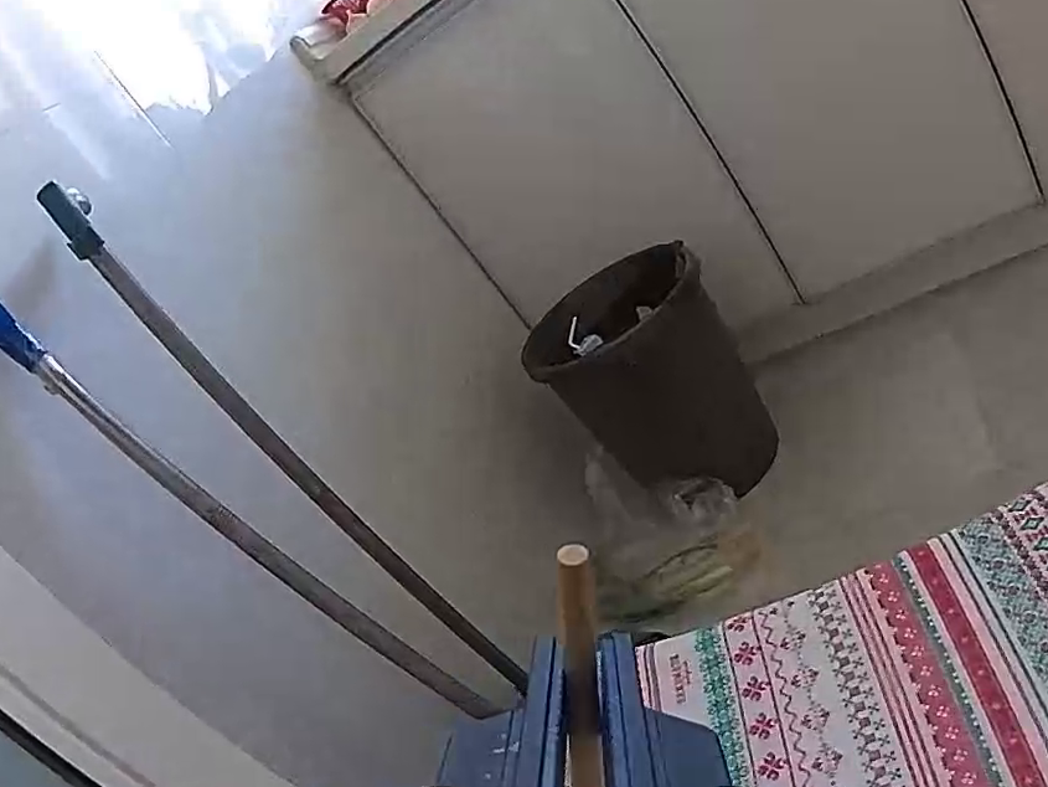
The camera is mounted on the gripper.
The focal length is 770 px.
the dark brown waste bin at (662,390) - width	0.216 metres
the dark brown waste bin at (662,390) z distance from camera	0.910 metres
